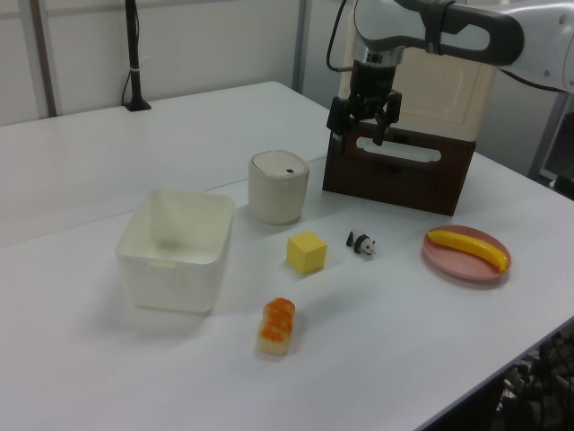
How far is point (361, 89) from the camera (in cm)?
94.8
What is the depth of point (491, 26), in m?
0.657
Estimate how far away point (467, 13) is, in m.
0.675
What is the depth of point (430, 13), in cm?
70.6
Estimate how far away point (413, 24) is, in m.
0.725
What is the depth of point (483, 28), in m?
0.664
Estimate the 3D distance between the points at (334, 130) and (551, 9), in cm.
41.0
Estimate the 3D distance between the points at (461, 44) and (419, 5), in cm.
8.0
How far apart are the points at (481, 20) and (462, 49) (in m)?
0.041
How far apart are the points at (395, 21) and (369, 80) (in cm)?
19.6
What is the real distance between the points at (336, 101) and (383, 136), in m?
0.138
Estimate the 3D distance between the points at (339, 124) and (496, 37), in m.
0.355
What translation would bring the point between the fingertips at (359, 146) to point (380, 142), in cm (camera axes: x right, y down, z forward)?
4.3, -1.0, 1.0
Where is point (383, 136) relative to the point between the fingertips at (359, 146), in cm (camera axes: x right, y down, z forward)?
4.7, -2.1, 0.2
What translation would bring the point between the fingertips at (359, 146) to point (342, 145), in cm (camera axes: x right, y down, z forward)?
-3.6, 0.1, -3.8
